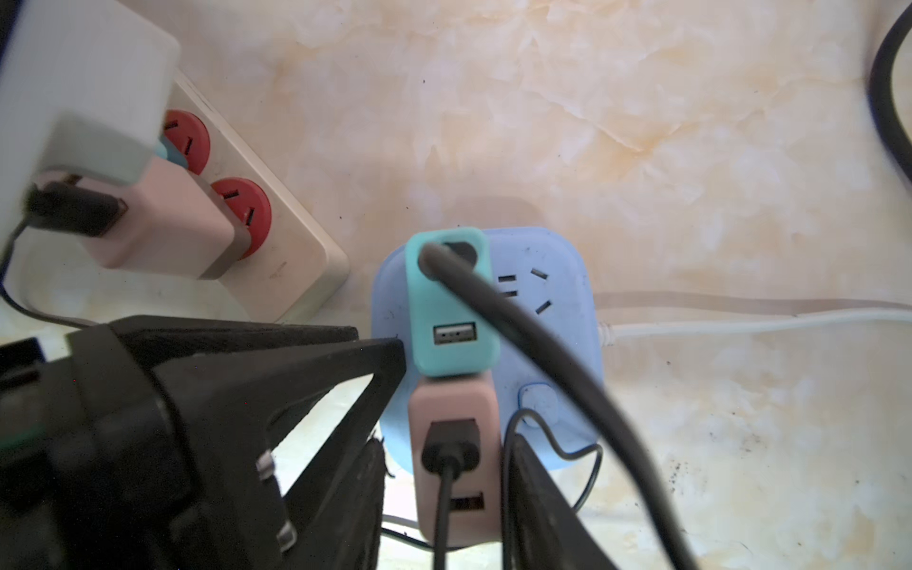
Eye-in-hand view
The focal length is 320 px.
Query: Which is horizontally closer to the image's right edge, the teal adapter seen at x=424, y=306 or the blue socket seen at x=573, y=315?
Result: the blue socket
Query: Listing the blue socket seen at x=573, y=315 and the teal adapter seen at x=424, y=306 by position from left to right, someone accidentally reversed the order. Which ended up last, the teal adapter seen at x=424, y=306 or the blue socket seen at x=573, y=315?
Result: the teal adapter
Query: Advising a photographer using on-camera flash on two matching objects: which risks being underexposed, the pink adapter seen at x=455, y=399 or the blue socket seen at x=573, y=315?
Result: the blue socket
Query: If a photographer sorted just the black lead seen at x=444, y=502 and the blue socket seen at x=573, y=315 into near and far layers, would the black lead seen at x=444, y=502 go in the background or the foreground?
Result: the foreground
